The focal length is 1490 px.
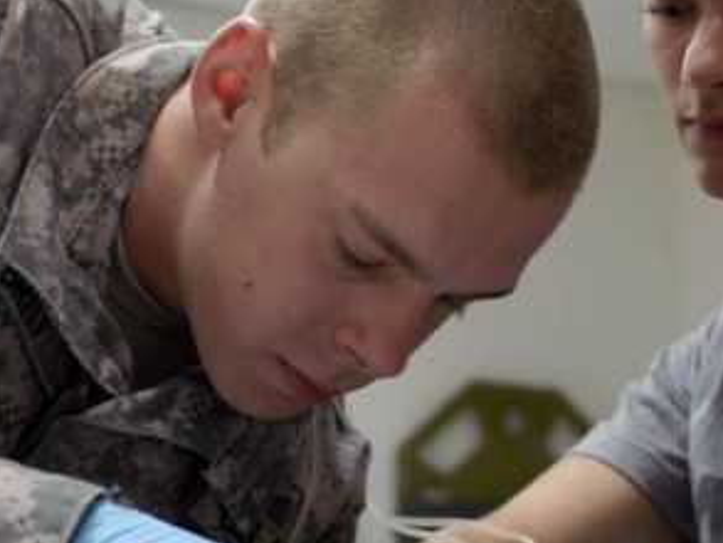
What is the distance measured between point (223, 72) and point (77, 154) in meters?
0.13

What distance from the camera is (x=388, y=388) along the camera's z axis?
12.2 ft

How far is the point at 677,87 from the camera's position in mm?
1490

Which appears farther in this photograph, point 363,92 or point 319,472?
point 319,472

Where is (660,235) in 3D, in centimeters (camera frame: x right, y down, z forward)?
(82, -10, 408)

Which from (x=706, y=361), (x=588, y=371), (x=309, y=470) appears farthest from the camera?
(x=588, y=371)

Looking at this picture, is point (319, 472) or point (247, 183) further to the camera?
point (319, 472)

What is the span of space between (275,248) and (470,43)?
206 mm

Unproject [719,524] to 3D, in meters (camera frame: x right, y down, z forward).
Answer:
(0.38, 0.27, 1.57)

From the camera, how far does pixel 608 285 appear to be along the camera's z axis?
13.1 feet

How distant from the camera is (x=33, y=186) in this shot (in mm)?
1106

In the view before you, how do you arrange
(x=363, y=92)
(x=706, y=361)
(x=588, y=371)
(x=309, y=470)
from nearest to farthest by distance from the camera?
(x=363, y=92), (x=309, y=470), (x=706, y=361), (x=588, y=371)

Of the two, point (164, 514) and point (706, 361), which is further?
point (706, 361)

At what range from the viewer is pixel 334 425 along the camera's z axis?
4.64 feet

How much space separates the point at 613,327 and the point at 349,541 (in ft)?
8.57

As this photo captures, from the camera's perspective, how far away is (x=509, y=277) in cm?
111

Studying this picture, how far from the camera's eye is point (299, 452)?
1.31 metres

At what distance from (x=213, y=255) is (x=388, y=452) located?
2592mm

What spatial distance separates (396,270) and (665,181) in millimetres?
3182

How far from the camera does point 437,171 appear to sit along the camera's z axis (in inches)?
41.3

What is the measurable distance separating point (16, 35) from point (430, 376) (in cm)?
273

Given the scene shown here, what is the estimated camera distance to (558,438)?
12.4 feet

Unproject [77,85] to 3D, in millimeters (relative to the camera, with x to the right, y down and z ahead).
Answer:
(-219, -144, 1175)
